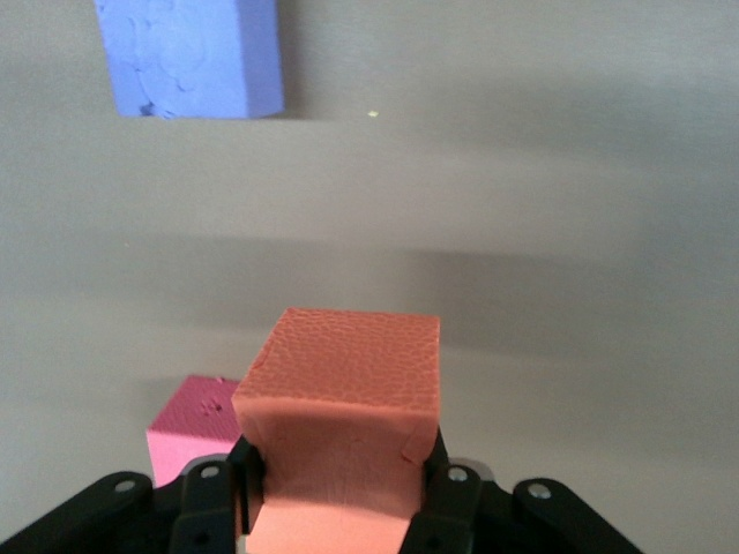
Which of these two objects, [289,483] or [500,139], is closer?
[289,483]

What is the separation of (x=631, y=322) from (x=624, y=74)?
0.147 metres

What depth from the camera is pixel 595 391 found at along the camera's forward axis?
304mm

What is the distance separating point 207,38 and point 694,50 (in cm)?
22.9

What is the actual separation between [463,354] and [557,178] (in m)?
0.127

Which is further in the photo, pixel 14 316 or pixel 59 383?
pixel 59 383

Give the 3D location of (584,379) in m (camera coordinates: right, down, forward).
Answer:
(0.143, 0.066, 0.301)

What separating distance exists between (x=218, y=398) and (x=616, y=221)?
28.0 cm

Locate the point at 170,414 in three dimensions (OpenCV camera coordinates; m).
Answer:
(-0.135, 0.089, 0.296)

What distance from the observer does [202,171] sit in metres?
0.267

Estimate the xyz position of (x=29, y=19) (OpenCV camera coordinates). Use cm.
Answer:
(-18.5, -14.2, 24.1)

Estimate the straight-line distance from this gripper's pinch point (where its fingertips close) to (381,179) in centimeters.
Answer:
15.5

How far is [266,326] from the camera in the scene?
30.7cm

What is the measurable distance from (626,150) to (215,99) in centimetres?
21.1

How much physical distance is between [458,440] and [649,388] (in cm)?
13.5

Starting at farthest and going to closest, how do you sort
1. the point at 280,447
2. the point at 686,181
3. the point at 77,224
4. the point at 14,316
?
the point at 14,316
the point at 77,224
the point at 686,181
the point at 280,447

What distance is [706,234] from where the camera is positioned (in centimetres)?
25.4

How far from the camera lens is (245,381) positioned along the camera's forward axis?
0.129 metres

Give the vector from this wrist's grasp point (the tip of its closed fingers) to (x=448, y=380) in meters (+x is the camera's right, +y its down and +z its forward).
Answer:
(0.063, 0.006, 0.147)

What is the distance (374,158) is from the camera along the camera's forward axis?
254 mm

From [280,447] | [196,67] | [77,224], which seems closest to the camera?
[280,447]

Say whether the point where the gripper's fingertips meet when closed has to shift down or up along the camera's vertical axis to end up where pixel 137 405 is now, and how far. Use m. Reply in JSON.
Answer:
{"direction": "down", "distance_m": 0.035}

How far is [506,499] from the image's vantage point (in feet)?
0.370

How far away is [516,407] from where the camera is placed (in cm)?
31.6

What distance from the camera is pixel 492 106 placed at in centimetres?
23.7

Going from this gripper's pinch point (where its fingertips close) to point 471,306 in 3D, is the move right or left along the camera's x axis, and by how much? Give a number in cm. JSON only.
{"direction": "right", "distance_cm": 7.3}

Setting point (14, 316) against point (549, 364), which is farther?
point (14, 316)
